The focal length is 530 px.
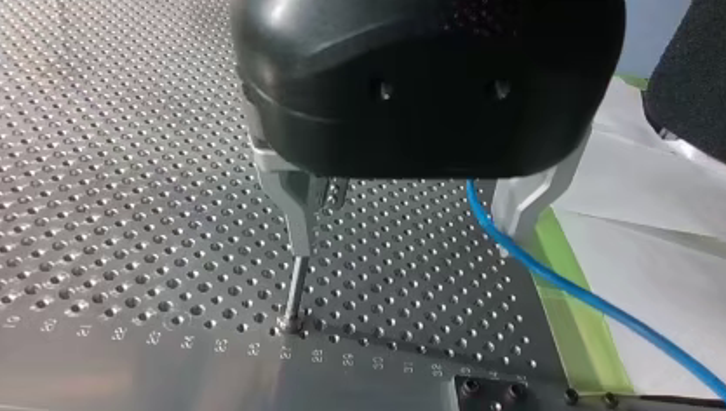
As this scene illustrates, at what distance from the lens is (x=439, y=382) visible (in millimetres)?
339

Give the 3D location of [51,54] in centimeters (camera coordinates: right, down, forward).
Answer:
(-32.0, -15.4, 55.1)

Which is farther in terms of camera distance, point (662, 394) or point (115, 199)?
point (115, 199)

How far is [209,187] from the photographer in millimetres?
441

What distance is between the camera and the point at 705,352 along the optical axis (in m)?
0.414

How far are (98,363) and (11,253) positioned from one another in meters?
0.109

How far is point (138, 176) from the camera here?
0.433 meters

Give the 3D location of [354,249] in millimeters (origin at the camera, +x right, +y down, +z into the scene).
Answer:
(-7, 35, 421)

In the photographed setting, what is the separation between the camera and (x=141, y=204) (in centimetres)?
40.8

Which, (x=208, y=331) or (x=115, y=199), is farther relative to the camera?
(x=115, y=199)

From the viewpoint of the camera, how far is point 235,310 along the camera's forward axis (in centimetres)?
34.9

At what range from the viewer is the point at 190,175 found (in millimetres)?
449

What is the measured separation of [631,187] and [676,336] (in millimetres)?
240

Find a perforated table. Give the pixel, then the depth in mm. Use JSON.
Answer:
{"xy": [124, 169], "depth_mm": 436}

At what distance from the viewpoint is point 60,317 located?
1.046 ft

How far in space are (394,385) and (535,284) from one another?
0.544ft

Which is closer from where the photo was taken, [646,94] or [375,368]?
[375,368]

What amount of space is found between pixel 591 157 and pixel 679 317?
0.854 ft
